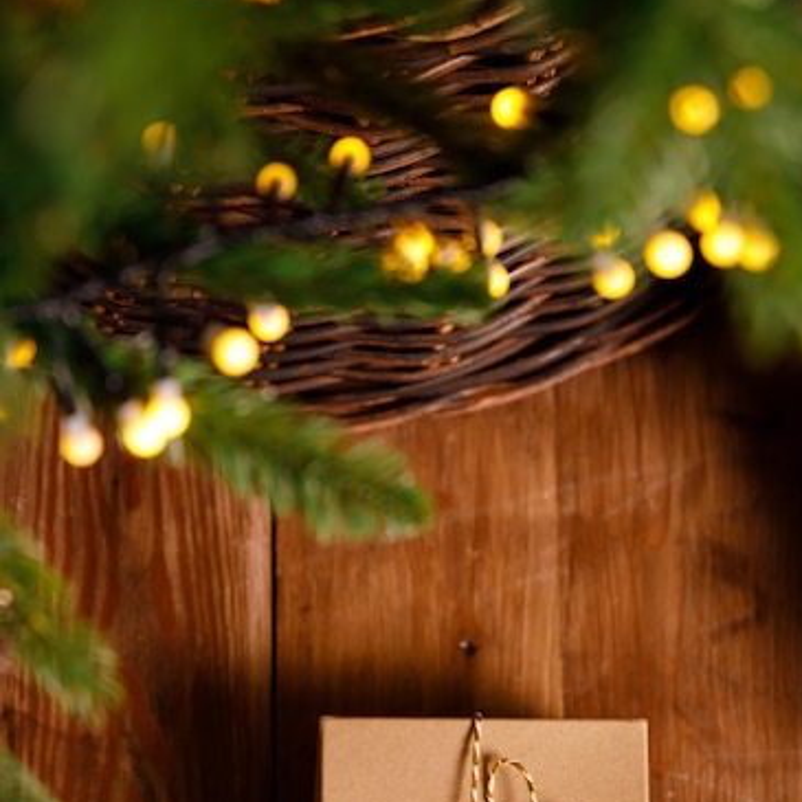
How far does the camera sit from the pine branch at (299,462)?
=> approx. 29.5 inches
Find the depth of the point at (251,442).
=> approx. 29.6 inches
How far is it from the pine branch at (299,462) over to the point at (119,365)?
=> approx. 2.8 inches
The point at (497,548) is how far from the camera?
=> approx. 45.0 inches
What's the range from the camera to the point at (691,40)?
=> approx. 25.1 inches
